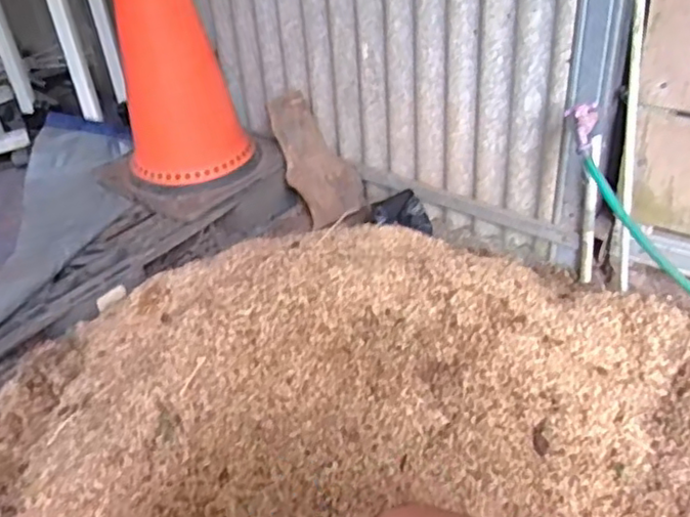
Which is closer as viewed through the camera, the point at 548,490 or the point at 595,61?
the point at 548,490

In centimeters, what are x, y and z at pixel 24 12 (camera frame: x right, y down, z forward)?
(-83.2, -65.0, 180.9)

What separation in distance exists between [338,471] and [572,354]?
0.40 m

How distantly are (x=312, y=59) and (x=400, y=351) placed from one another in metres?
0.83

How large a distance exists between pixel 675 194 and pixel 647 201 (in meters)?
0.05

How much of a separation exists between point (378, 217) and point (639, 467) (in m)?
0.74

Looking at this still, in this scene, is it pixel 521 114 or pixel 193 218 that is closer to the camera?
pixel 521 114

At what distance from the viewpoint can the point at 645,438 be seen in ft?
3.10

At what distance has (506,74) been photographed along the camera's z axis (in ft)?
3.91

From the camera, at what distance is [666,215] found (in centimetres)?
114.7

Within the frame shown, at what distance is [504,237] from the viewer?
1.38m

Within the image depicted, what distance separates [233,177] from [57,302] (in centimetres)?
46.5

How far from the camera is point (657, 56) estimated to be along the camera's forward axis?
39.88 inches

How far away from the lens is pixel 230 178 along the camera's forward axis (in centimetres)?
152.9

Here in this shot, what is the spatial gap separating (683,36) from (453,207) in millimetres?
597

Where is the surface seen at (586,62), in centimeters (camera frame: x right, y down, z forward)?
(42.3, -34.4, 108.2)

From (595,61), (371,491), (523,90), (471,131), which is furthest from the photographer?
(471,131)

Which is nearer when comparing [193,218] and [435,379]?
[435,379]

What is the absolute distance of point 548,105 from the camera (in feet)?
3.83

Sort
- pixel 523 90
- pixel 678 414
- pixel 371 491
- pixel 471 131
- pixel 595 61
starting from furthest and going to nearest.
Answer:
pixel 471 131 → pixel 523 90 → pixel 595 61 → pixel 678 414 → pixel 371 491

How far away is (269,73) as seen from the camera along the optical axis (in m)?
1.57

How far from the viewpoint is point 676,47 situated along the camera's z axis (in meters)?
0.99

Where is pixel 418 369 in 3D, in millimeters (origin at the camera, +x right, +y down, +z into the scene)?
(107, 157, 932)
